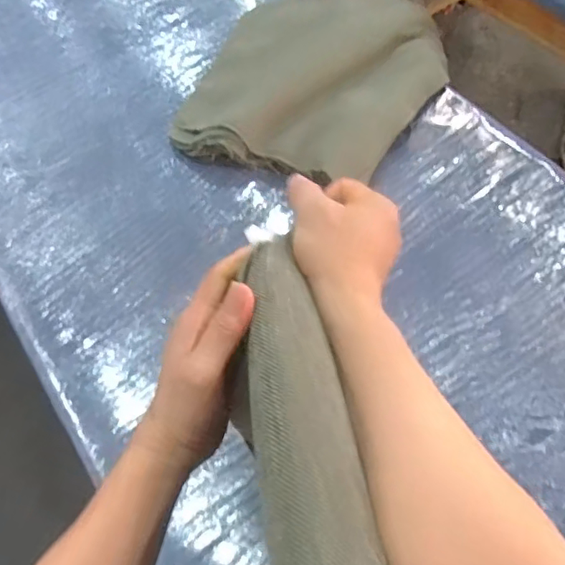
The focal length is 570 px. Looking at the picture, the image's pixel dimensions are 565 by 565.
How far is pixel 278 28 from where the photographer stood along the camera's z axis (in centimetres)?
111.9

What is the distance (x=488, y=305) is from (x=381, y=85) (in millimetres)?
449

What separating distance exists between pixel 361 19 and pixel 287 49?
0.160 metres

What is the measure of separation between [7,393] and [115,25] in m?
1.320

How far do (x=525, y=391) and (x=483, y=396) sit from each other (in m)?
0.057

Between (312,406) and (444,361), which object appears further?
(444,361)

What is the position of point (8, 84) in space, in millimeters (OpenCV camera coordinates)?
(-563, -407, 1138)

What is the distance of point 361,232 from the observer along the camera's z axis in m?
0.414

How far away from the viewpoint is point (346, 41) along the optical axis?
1085 millimetres

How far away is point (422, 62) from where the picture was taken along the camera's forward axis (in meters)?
1.092

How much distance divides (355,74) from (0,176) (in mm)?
683

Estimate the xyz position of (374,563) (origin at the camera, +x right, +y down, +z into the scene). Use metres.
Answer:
(0.044, 0.136, 0.278)

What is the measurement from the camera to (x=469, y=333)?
826 millimetres

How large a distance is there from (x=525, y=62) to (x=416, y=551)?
212.4 cm

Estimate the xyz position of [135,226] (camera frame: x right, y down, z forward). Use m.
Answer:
(-0.247, -0.094, 0.945)

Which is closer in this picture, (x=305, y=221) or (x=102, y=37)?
(x=305, y=221)

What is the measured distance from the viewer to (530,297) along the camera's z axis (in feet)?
2.800

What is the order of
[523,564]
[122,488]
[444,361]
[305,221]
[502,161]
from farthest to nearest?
[502,161], [444,361], [305,221], [122,488], [523,564]

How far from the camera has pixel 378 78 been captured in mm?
1041

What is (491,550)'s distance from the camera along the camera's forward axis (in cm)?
26.9

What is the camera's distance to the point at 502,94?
6.190 feet

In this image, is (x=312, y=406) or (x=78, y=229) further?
(x=78, y=229)

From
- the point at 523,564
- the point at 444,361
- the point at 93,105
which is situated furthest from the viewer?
the point at 93,105
